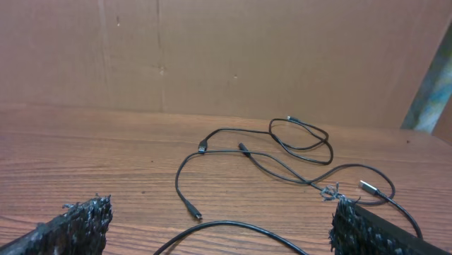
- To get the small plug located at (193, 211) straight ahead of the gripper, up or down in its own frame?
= down
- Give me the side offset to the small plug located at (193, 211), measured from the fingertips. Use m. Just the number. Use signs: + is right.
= -0.043
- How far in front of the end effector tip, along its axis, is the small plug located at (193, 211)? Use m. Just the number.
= 0.167
